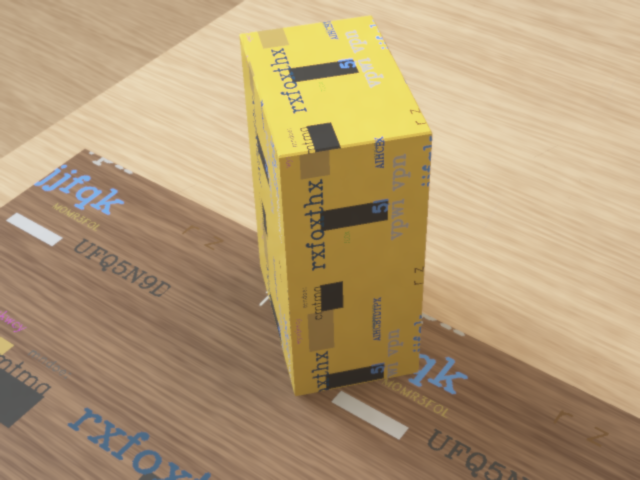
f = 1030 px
* **measured depth of the box at pixel 338,199:** 17 inches
* **depth to the spot at pixel 45,477:** 18 inches
* **est. distance the spot at pixel 134,25 to the box at pixel 338,199:** 86 inches
* **the spot at pixel 464,86-to-spot at pixel 134,25 depth gap:** 71 inches
* **the spot at pixel 371,148 range from camera:** 16 inches
* **camera-to-spot at pixel 262,192 distance:** 19 inches
